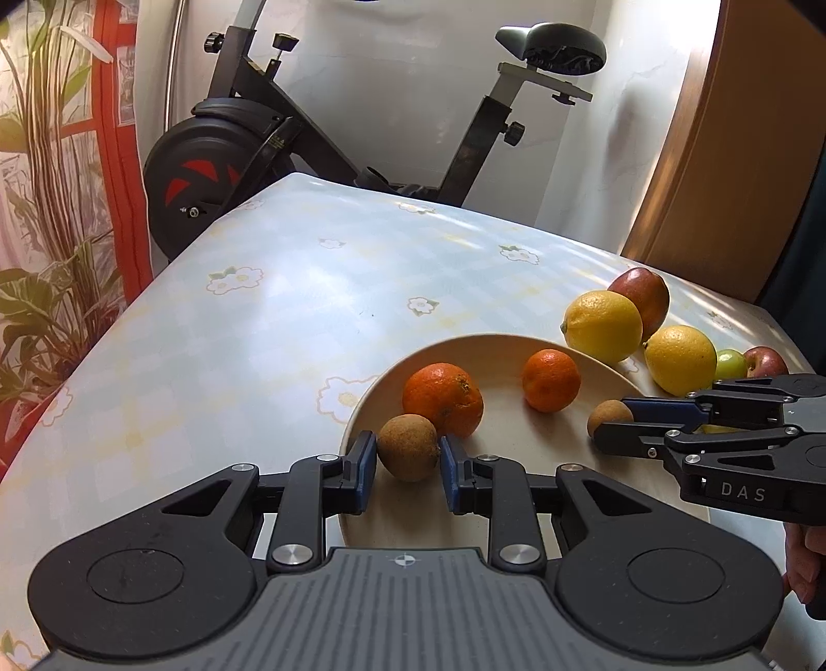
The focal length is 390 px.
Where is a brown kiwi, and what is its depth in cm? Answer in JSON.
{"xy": [407, 446], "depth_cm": 14.4}
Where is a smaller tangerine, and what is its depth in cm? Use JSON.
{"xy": [550, 379], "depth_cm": 20.1}
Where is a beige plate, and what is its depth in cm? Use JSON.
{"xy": [516, 449], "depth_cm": 20.1}
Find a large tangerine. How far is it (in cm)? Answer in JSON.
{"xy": [443, 397], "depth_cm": 16.9}
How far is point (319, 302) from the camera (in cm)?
27.3
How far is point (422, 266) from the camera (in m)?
0.337
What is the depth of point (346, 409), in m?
0.205
